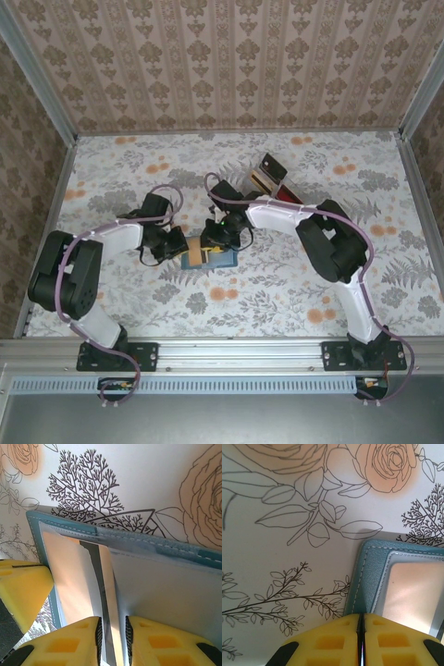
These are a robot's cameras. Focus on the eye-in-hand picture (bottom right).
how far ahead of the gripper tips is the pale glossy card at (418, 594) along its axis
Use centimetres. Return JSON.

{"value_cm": 1.3}

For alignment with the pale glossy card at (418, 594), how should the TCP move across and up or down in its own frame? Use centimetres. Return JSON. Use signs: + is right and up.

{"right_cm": 3.3, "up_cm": 0.7}

